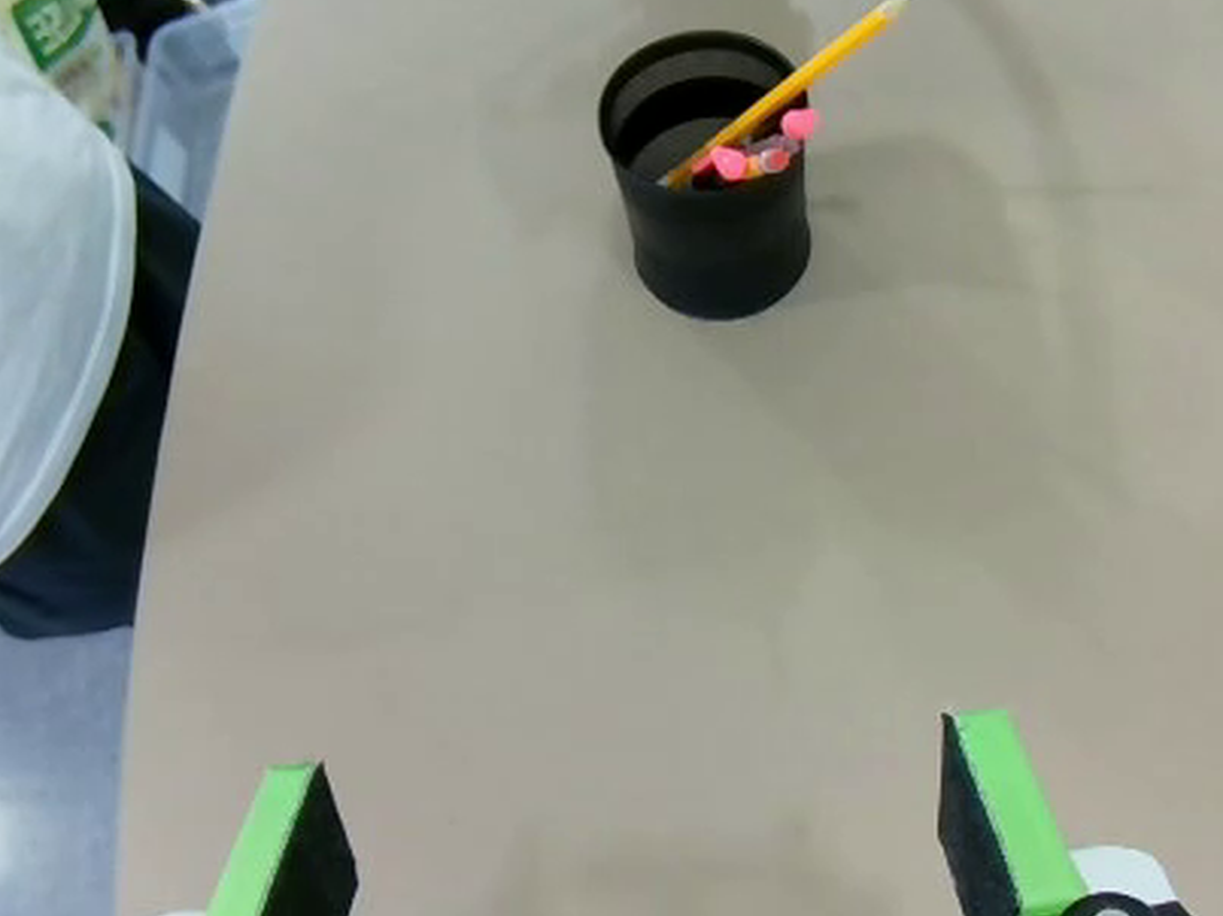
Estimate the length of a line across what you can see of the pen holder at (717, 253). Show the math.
True span: about 12.5 cm
Edges: (686, 34), (724, 316)
Span in the image = sqrt((724 - 686)^2 + (316 - 34)^2) = 285 px
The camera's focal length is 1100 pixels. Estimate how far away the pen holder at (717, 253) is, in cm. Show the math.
Depth = focal length * true span / span in the image = 1100 * 12.5 / 285 = 48.2 cm
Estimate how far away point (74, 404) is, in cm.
65.7
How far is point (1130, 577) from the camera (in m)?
0.421
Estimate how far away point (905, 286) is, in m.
0.485
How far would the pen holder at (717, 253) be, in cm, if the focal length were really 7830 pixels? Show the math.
Depth = focal length * true span / span in the image = 7830 * 12.5 / 285 = 343.4 cm
